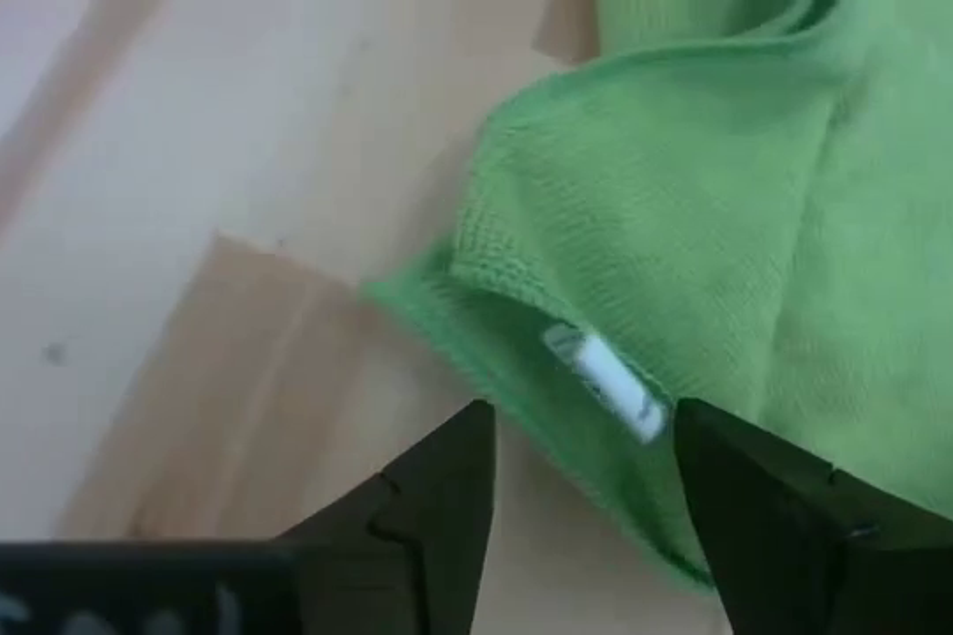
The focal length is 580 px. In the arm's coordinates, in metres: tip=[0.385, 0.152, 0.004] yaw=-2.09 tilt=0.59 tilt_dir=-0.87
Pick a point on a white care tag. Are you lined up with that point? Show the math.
White care tag: pixel (583, 350)
Where the gripper would land: (573, 418)
Offset right in the image ≈ -0.002 m
Offset up in the image ≈ 0.012 m
Image right, in the arm's axes = (cos(yaw), sin(yaw)) = (cos(-2.09), sin(-2.09)) = (-0.496, -0.868)
Image up, in the arm's axes = (-sin(yaw), cos(yaw)) = (0.868, -0.496)
Move = offset right × image right + offset up × image up = -0.002 × (-0.496, -0.868) + 0.012 × (0.868, -0.496) = (0.011, -0.004) m
New position = tip + move = (0.385, 0.152) + (0.011, -0.004) = (0.396, 0.148) m
Distance to move = √(0.011² + (-0.004)²) = 0.012 m
Lined up (within 0.02 m)? 0.012 < 0.02, so yes
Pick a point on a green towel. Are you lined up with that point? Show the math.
Green towel: pixel (782, 196)
Where the gripper would land: (573, 418)
Offset right in the image ≈ 0.051 m
Offset up in the image ≈ 0.052 m
Image right, in the arm's axes = (cos(yaw), sin(yaw)) = (cos(-2.09), sin(-2.09)) = (-0.496, -0.868)
Image up, in the arm's axes = (-sin(yaw), cos(yaw)) = (0.868, -0.496)
Move = offset right × image right + offset up × image up = 0.051 × (-0.496, -0.868) + 0.052 × (0.868, -0.496) = (0.020, -0.070) m
New position = tip + move = (0.385, 0.152) + (0.020, -0.070) = (0.405, 0.082) m
Distance to move = √(0.020² + (-0.070)²) = 0.073 m
Lined up (within 0.02 m)? 0.073 ≥ 0.02, so no
